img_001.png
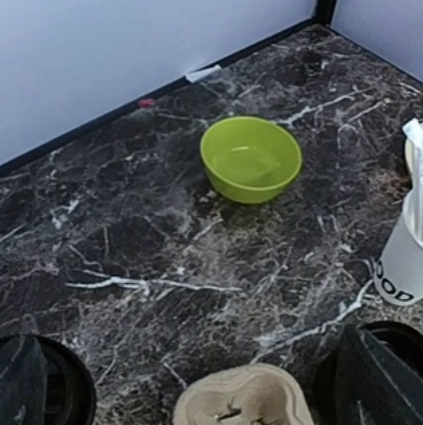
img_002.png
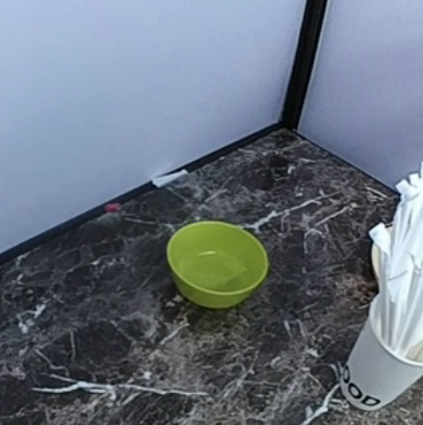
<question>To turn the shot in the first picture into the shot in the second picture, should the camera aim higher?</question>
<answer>yes</answer>
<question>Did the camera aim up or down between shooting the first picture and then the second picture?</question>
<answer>up</answer>
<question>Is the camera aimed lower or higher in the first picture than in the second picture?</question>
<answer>lower</answer>
